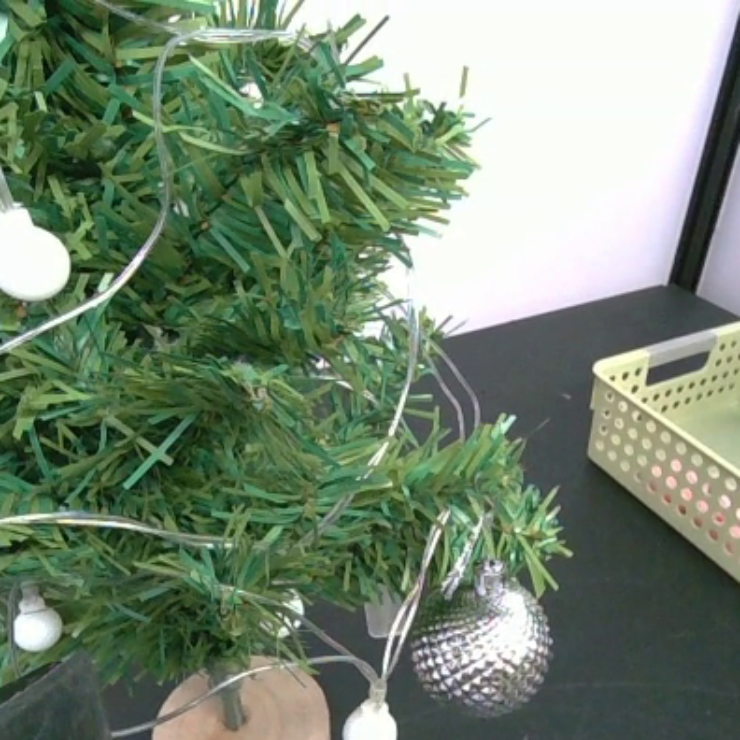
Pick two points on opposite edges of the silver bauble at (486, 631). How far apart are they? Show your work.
True size ≈ 4.5 cm
Opposite edges: (460, 705), (508, 572)
Size in the image = sqrt((508 - 460)^2 + (705 - 572)^2) = 141 px
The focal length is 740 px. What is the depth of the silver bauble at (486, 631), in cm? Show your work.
Distance from the camera = focal length * true size / size in the image = 740 * 4.5 / 141 = 23.6 cm
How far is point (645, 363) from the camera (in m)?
0.597
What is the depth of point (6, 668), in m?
0.243
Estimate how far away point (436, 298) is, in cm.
78.2
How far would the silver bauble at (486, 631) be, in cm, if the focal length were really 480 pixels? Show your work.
Distance from the camera = focal length * true size / size in the image = 480 * 4.5 / 141 = 15.3 cm
